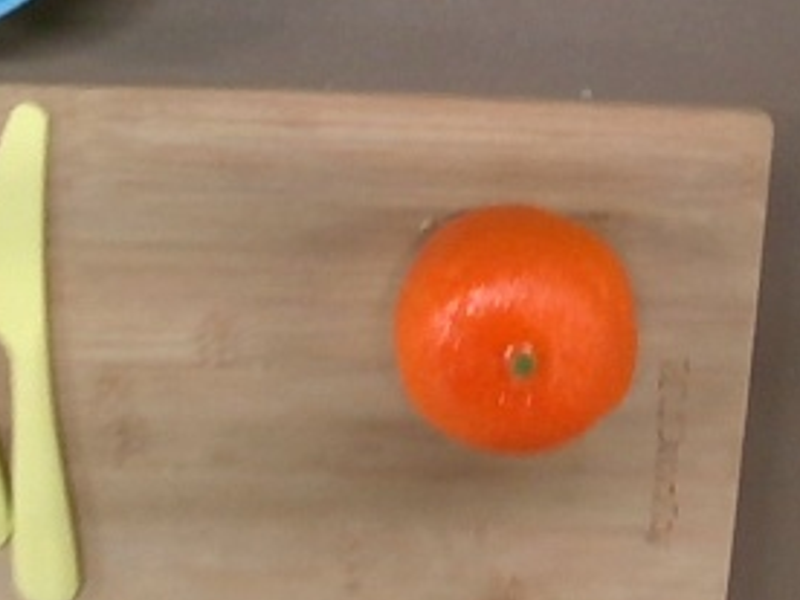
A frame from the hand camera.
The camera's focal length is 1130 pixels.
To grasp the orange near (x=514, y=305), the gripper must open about 7.0 centimetres.
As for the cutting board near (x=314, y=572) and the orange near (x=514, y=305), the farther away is the cutting board.
